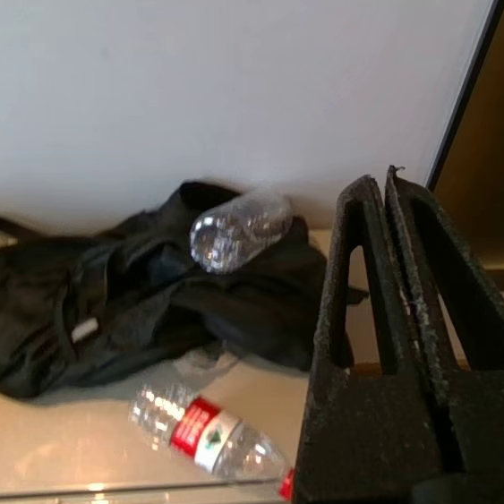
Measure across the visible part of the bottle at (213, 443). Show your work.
Real size ≈ 6.3 cm
Edges: (203, 468), (228, 412)
Apparent size = √((228 − 203)² + (468 − 412)²) = 61 px
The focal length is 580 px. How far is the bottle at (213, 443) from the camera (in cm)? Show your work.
Depth = focal length × real size ÷ apparent size = 580 × 6.3 ÷ 61 = 59.9 cm
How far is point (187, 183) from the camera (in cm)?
74.5
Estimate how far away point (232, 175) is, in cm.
77.3
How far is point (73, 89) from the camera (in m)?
0.631
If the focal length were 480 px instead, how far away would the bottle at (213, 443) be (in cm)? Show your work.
Depth = focal length × real size ÷ apparent size = 480 × 6.3 ÷ 61 = 49.6 cm
